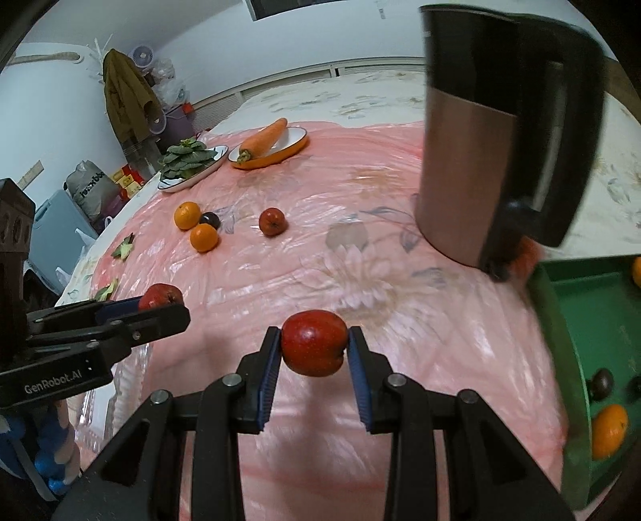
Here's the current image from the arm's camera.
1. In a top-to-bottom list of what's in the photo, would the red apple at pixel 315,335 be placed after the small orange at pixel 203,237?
Yes.
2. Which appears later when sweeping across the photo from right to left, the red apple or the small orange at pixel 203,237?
The small orange.
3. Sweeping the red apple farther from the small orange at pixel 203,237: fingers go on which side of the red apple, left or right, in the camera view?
Left.
